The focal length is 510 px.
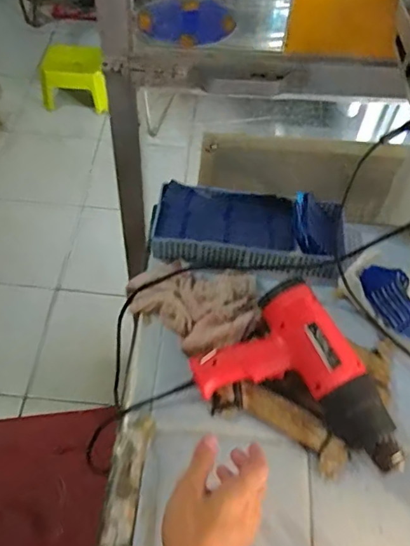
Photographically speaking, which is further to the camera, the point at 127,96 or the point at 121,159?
the point at 121,159

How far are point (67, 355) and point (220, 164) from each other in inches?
36.85

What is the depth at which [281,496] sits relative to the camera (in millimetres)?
594

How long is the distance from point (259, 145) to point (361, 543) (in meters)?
0.640

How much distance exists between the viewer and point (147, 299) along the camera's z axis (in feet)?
2.398

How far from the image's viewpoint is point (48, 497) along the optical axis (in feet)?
4.569

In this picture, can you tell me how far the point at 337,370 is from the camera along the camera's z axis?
1.939 feet

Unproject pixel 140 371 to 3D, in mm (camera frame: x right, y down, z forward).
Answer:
(-86, 133, 676)

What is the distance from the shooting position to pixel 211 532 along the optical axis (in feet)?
1.358

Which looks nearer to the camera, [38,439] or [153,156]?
[38,439]

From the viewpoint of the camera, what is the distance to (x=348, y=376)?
1.928 ft

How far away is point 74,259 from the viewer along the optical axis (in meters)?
1.860

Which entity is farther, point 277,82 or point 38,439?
point 38,439

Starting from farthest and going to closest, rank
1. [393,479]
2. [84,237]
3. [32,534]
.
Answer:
[84,237] > [32,534] > [393,479]

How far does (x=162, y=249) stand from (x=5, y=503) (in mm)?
1040

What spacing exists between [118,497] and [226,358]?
211 millimetres

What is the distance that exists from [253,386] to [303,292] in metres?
0.137

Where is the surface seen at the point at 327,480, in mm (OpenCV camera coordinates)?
(146, 248, 602)

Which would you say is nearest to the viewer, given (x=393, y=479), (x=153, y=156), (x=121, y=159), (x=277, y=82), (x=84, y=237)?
(x=393, y=479)

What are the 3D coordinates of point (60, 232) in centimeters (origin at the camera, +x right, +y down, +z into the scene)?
(-56.1, -15.9, 195.7)

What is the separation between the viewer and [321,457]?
613 millimetres

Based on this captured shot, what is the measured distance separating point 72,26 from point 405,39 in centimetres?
239.9

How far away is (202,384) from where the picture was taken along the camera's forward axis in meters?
0.644
